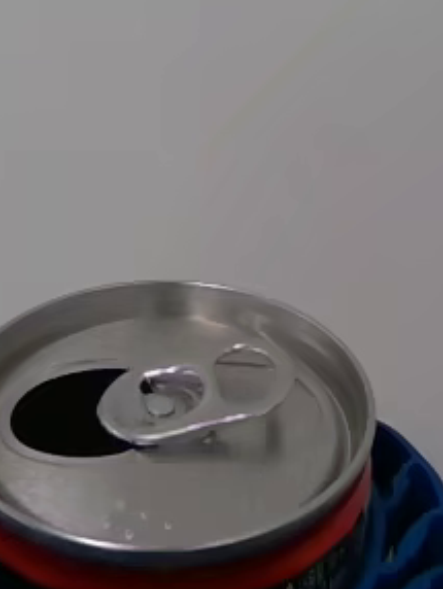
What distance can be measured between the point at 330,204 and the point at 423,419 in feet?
0.19

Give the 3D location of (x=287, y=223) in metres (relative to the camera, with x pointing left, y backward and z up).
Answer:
(-0.016, -0.201, 0.018)

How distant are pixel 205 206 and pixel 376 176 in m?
0.05

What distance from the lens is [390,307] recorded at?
7.76 inches

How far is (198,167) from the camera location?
0.21m

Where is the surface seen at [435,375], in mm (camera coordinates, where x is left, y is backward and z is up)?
(-50, -199, -18)

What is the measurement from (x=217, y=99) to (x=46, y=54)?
0.06 metres

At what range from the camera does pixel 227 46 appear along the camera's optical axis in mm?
187

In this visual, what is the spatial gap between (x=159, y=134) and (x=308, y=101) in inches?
1.74

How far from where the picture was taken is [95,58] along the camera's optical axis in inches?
8.24

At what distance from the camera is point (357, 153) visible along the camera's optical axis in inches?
7.23

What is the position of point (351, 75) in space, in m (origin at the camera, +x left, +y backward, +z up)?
(-0.029, -0.176, 0.048)

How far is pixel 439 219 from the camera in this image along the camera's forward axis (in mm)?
181

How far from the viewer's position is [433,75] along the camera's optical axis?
0.547 ft

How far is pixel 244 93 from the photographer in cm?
19.1

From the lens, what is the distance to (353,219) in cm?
19.2
